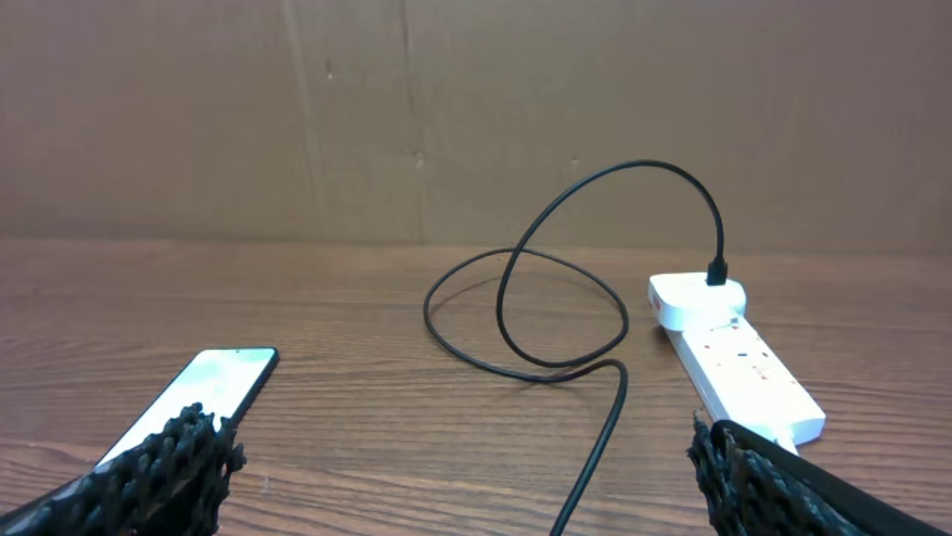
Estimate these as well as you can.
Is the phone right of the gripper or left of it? Left
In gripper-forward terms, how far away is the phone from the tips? 24.5 cm
